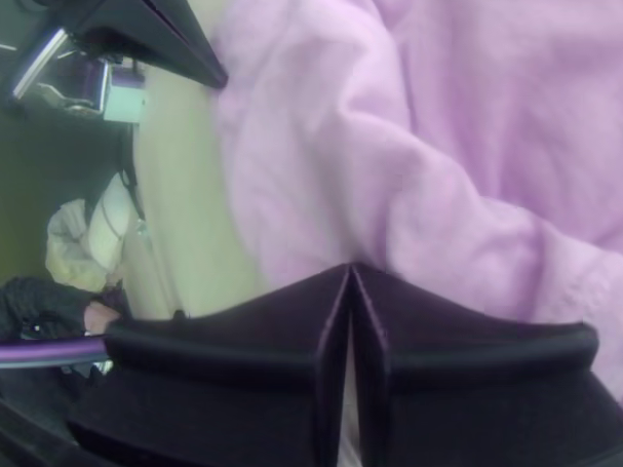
d(the surface at column 612, row 164, the cloth @ column 496, row 149): 0.032 m
the surface at column 344, row 65 compared to the surface at column 575, row 128, nearer: the surface at column 575, row 128
extra depth of the surface at column 108, row 168 over the cloth @ column 496, row 149: 2.160 m
the surface at column 68, row 198 z distance from camera: 2.030 m
the surface at column 497, row 203 z-depth: 0.075 m
depth reading for the surface at column 612, row 164: 0.062 m
